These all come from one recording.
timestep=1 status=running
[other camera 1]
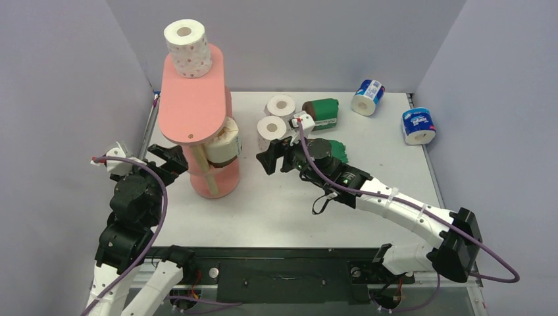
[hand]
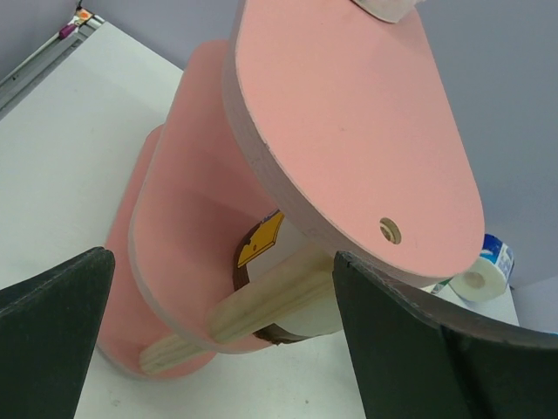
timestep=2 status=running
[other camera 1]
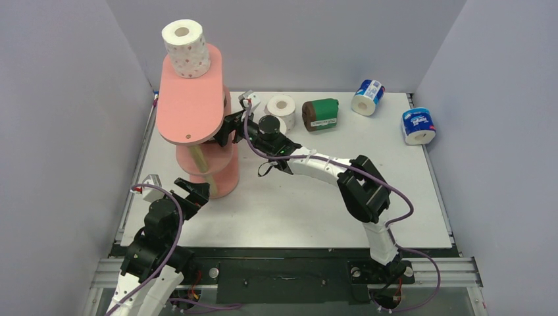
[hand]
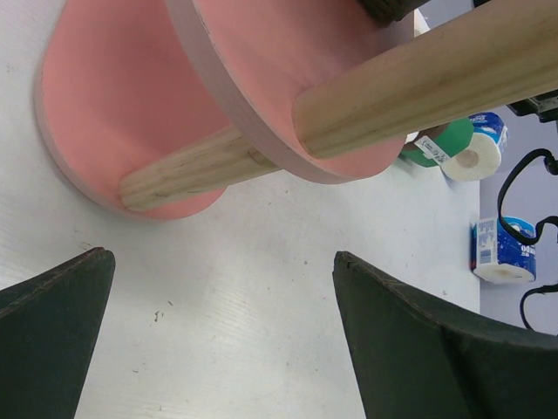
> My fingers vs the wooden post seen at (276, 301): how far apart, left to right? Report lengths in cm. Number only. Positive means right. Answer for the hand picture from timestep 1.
3.0
